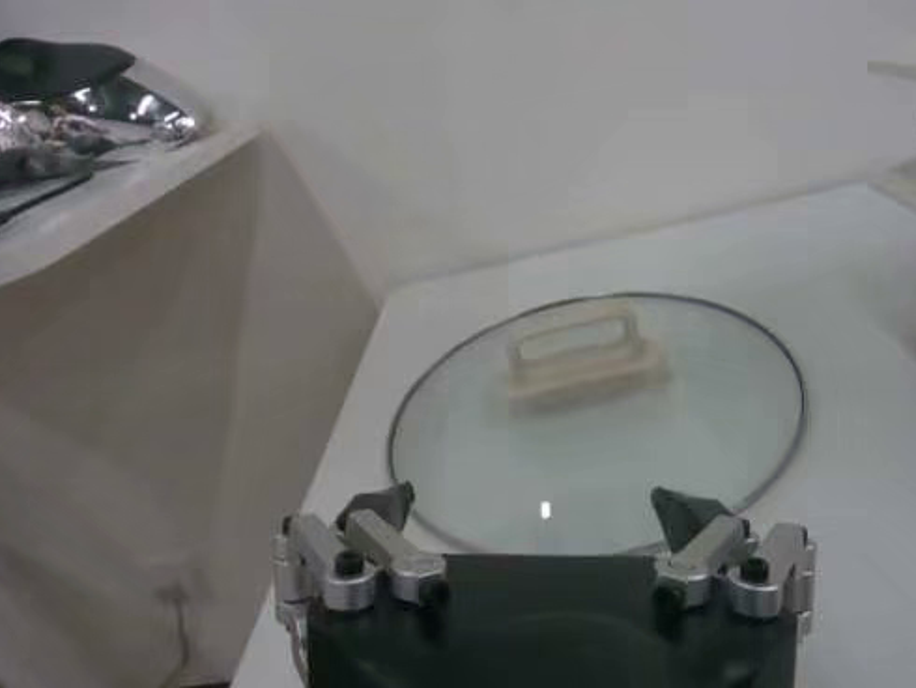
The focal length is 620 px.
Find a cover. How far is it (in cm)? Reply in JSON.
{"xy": [595, 415], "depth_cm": 41.8}
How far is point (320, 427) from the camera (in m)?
0.786
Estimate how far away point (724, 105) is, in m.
0.577
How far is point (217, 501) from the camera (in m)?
0.861
